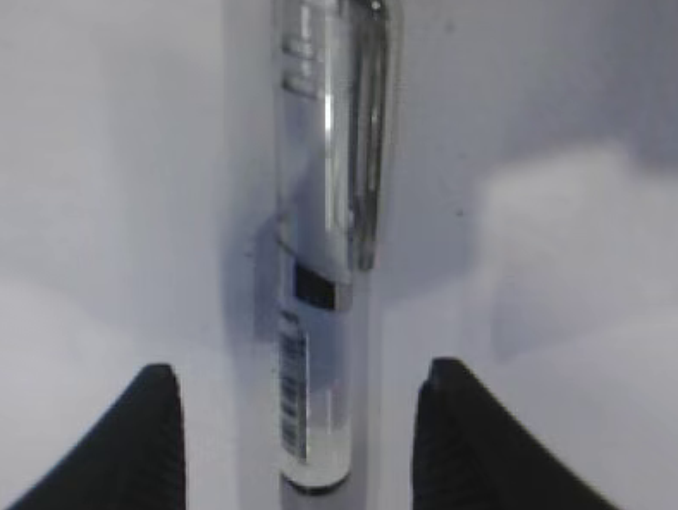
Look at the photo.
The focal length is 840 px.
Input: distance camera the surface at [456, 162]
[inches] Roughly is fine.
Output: approx. 5 in
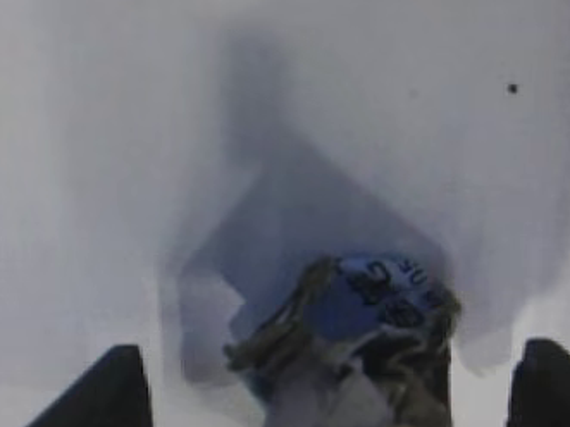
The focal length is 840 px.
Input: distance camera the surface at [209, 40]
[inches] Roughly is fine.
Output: approx. 4 in
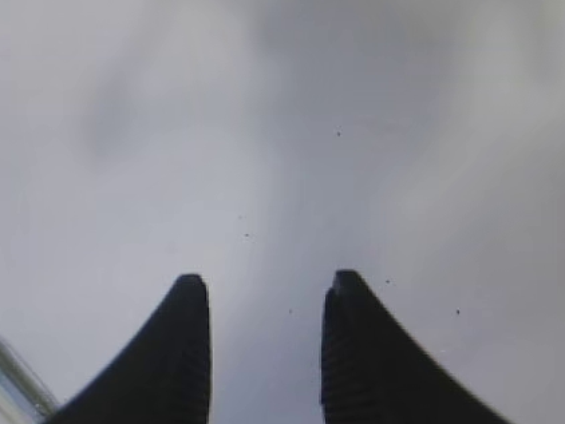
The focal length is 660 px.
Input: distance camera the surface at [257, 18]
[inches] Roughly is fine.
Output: approx. 10 in
